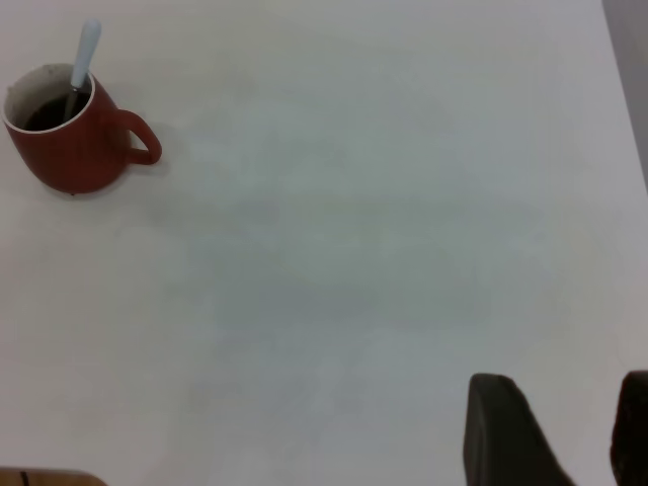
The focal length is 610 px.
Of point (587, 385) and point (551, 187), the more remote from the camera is point (551, 187).
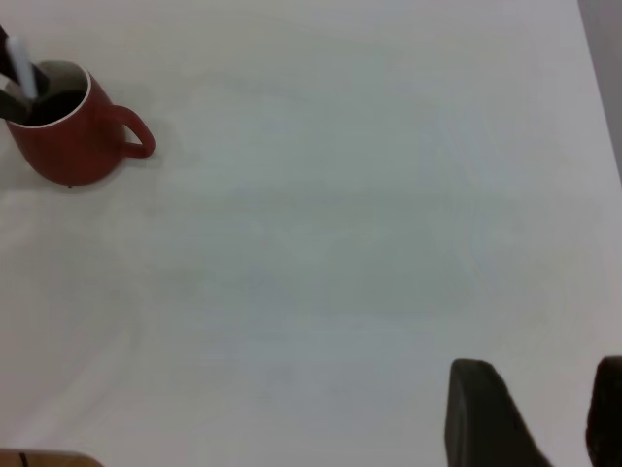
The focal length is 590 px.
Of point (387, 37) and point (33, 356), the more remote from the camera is point (387, 37).
